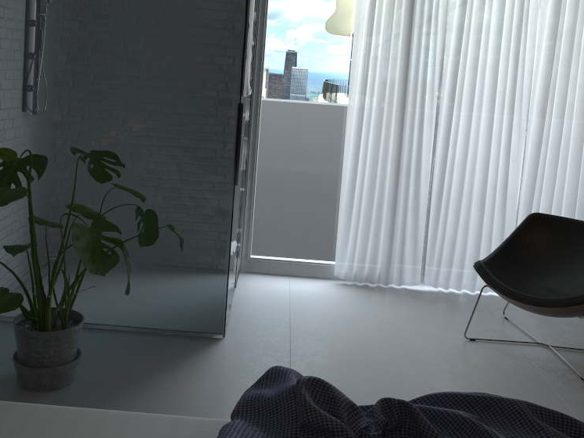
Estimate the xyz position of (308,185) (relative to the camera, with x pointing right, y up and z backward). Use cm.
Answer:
(12, 24, -492)

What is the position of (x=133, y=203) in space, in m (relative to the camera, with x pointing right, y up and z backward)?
(-0.84, 0.08, -3.67)

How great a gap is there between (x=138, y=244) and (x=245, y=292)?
1.07 metres

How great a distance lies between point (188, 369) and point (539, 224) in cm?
233

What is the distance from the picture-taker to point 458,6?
180 inches

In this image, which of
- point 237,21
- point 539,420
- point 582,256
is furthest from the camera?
point 582,256

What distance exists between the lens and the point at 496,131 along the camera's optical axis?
4746 mm

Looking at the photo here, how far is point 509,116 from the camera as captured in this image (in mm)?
4686

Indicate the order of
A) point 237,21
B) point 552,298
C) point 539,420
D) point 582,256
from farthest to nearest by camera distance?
1. point 582,256
2. point 552,298
3. point 237,21
4. point 539,420

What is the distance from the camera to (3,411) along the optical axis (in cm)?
206

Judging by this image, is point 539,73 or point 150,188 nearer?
point 150,188

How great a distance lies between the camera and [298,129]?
483cm

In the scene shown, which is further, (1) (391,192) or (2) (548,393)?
(1) (391,192)

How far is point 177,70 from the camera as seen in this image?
3.51 metres

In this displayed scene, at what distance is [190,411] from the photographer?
3051mm

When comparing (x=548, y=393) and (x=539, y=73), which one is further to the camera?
(x=539, y=73)

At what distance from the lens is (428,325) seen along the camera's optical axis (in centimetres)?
428

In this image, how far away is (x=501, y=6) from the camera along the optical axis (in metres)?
4.50

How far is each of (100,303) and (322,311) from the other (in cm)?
135

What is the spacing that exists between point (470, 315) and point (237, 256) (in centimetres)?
153

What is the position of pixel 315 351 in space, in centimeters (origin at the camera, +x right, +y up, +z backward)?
(12, -69, -377)

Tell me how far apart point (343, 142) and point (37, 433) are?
10.8ft

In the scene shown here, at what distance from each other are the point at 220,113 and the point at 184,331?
1.20m
